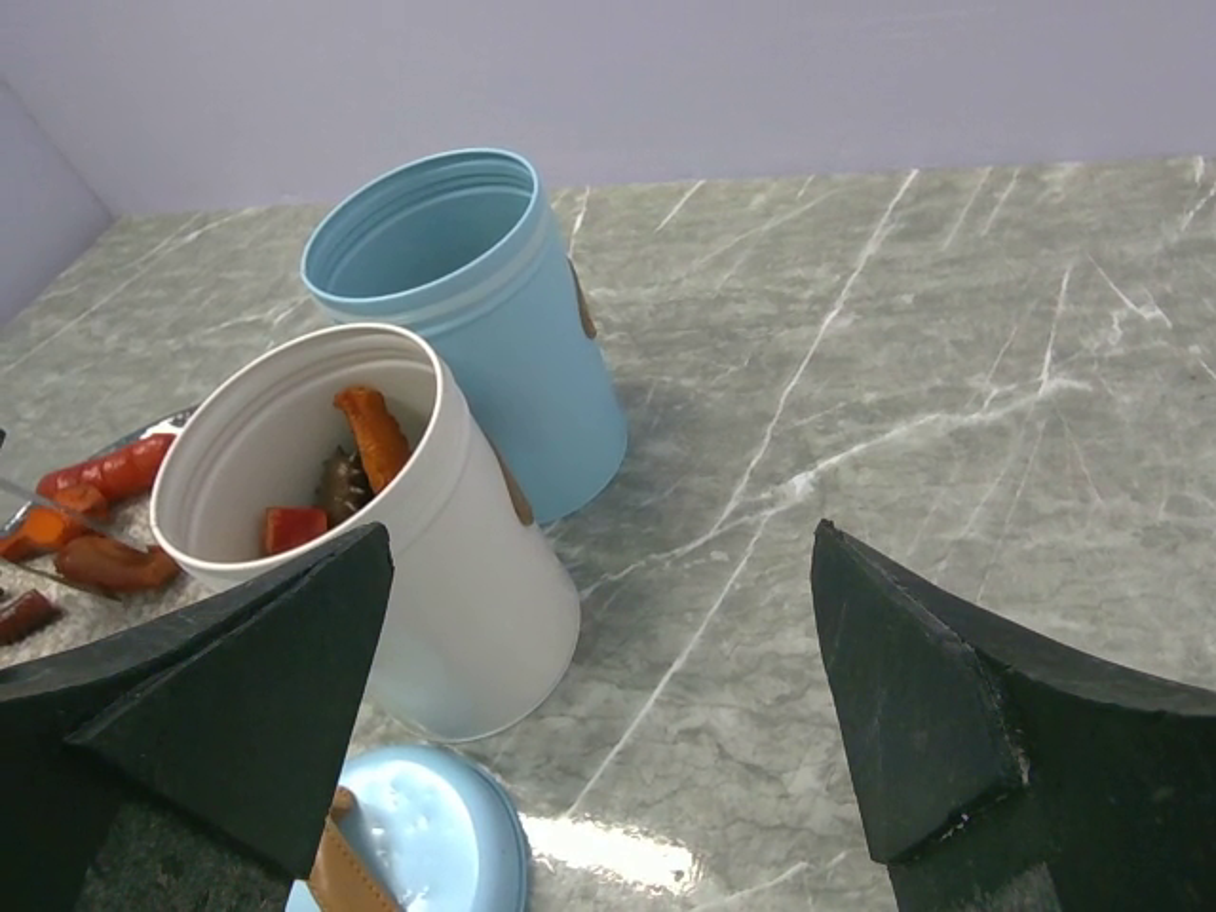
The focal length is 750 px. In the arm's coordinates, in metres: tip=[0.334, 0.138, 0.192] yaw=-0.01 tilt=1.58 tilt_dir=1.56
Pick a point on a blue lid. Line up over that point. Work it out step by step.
Blue lid: at (437, 831)
Spot straight below the gripper: (732, 803)
Error right in the image ≈ -0.108 m
Error up in the image ≈ -0.010 m
Image right, in the arm's axes = (cos(yaw), sin(yaw)) = (cos(-0.01), sin(-0.01)) = (1.000, -0.010)
Image up, in the arm's axes = (-sin(yaw), cos(yaw)) = (0.010, 1.000)
Move = error right × image right + error up × image up = -0.108 × (1.000, -0.010) + (-0.010) × (0.010, 1.000) = (-0.108, -0.009) m
Goal = tip + move = (0.334, 0.138) + (-0.108, -0.009) = (0.226, 0.129) m
Distance to move = √((-0.108)² + (-0.009)²) = 0.108 m
Lined up before the move (within 0.02 m)? 0.108 ≥ 0.02, so no
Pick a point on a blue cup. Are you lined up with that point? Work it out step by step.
Blue cup: at (445, 247)
Spot straight below the gripper: (732, 803)
Error right in the image ≈ -0.105 m
Error up in the image ≈ 0.236 m
Image right, in the arm's axes = (cos(yaw), sin(yaw)) = (cos(-0.01), sin(-0.01)) = (1.000, -0.010)
Image up, in the arm's axes = (-sin(yaw), cos(yaw)) = (0.010, 1.000)
Move = error right × image right + error up × image up = -0.105 × (1.000, -0.010) + 0.236 × (0.010, 1.000) = (-0.103, 0.237) m
Goal = tip + move = (0.334, 0.138) + (-0.103, 0.237) = (0.231, 0.375) m
Distance to move = √((-0.103)² + 0.237²) = 0.258 m
Lined up (within 0.02 m)? 0.258 ≥ 0.02, so no
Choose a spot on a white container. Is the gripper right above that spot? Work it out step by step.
White container: at (479, 635)
Spot straight below the gripper: (732, 803)
Error right in the image ≈ -0.081 m
Error up in the image ≈ 0.047 m
Image right, in the arm's axes = (cos(yaw), sin(yaw)) = (cos(-0.01), sin(-0.01)) = (1.000, -0.010)
Image up, in the arm's axes = (-sin(yaw), cos(yaw)) = (0.010, 1.000)
Move = error right × image right + error up × image up = -0.081 × (1.000, -0.010) + 0.047 × (0.010, 1.000) = (-0.081, 0.048) m
Goal = tip + move = (0.334, 0.138) + (-0.081, 0.048) = (0.253, 0.186) m
Distance to move = √((-0.081)² + 0.048²) = 0.094 m
Lined up (within 0.02 m)? 0.094 ≥ 0.02, so no
